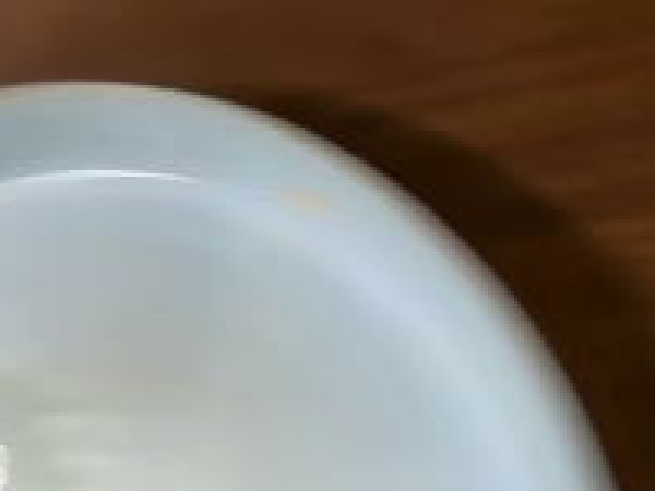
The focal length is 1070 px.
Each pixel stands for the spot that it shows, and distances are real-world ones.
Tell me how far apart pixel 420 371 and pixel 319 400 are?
0.061 ft

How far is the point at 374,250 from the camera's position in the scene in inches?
6.18

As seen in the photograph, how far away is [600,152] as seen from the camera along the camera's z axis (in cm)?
16.7

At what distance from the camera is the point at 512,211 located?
16.9cm

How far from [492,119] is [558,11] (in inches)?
0.75

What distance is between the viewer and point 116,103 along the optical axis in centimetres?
16.6

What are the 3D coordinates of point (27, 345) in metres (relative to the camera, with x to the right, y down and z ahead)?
(-0.052, 0.018, 0.182)

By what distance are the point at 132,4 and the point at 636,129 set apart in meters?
0.09

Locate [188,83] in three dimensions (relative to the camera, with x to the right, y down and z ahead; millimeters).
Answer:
(-24, -28, 188)

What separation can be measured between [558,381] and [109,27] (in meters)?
0.10

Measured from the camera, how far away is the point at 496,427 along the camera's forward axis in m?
0.15

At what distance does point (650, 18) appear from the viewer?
16.8 cm

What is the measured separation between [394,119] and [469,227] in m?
0.02

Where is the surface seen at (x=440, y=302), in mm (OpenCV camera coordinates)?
(16, 9, 154)

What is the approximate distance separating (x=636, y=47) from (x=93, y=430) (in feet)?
0.35

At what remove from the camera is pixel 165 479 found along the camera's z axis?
17.5 centimetres

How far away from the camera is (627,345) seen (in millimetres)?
162

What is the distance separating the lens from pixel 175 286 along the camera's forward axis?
0.577 feet
